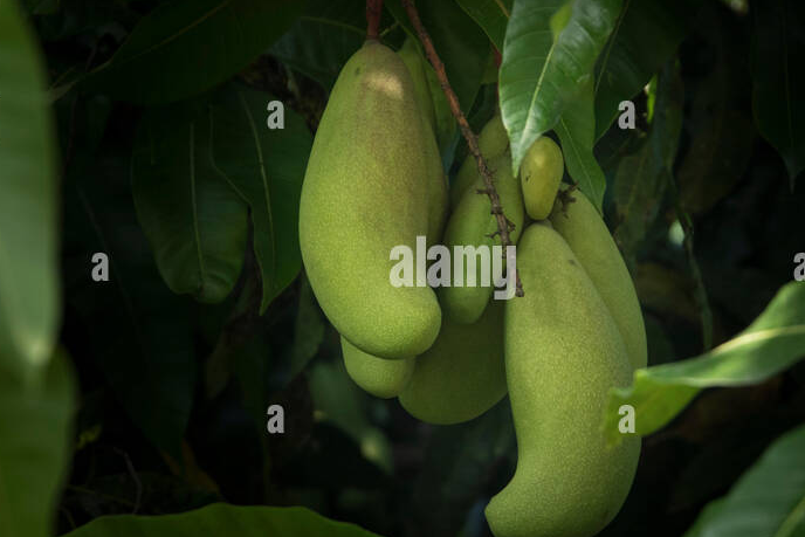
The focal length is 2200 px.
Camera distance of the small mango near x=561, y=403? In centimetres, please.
roughly 92.6 centimetres

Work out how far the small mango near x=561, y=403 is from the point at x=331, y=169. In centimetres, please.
roughly 14.4 centimetres

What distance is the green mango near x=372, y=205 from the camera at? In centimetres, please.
roughly 94.3 centimetres

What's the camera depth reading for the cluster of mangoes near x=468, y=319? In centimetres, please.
roughly 98.2 centimetres

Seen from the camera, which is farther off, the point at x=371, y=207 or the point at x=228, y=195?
the point at x=228, y=195

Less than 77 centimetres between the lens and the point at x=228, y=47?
no

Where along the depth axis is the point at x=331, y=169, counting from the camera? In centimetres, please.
roughly 95.7 centimetres

